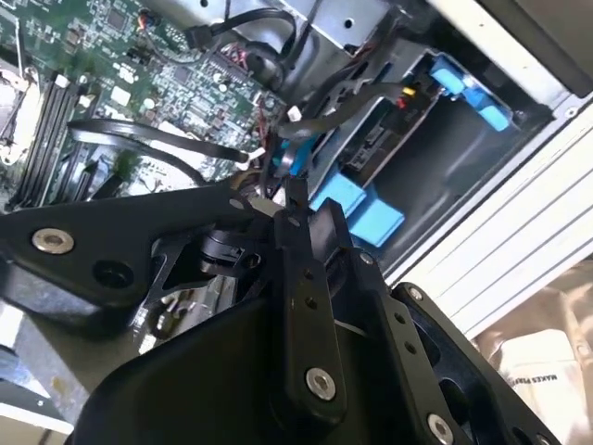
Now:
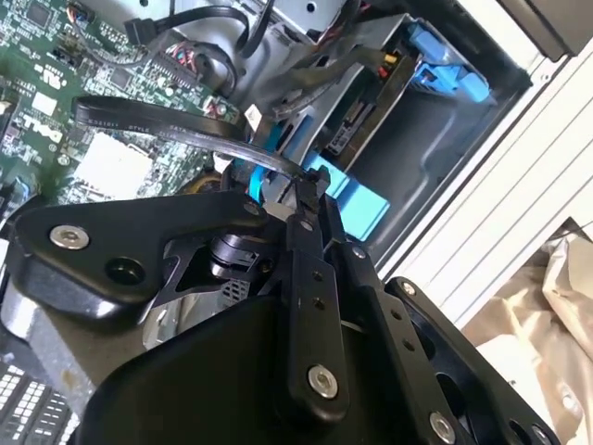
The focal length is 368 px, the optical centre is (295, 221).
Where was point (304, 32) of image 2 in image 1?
[341, 47]
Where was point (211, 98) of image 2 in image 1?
[260, 93]
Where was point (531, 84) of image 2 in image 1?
[553, 118]
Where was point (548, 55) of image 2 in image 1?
[573, 91]
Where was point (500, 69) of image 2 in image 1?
[522, 102]
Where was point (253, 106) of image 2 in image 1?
[295, 107]
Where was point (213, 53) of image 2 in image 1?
[263, 52]
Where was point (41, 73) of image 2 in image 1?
[118, 70]
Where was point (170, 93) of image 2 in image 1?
[223, 88]
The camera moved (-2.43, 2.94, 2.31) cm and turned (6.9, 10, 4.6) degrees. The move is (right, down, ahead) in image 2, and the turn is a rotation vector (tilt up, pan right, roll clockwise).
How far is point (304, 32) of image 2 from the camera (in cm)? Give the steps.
Match in image 1: (341, 47)
Lens distortion: small
Without the rotation = (341, 47) rotated by (-6.9, -10, -4.6) degrees = (264, 99)
Parallax in y = 99 − 32 = 67 px
Pixels from centre = 99 − 221 = -122 px
Depth = (focal length × move down − pixels from centre × move ahead) / parallax = (368 × 2.94 − (-122) × 2.31) / 67 = (1081.92 − (-281.82)) / 67 = 1363.74 / 67 = 20.4 cm
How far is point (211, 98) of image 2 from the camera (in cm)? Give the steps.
Match in image 1: (260, 93)
Lens distortion: small
Without the rotation = (260, 93) rotated by (-6.9, -10, -4.6) degrees = (187, 143)
Parallax in y = 143 − 98 = 45 px
Pixels from centre = 143 − 221 = -78 px
Depth = (focal length × move down − pixels from centre × move ahead) / parallax = (368 × 2.94 − (-78) × 2.31) / 45 = (1081.92 − (-180.18)) / 45 = 1262.1 / 45 = 28.0 cm
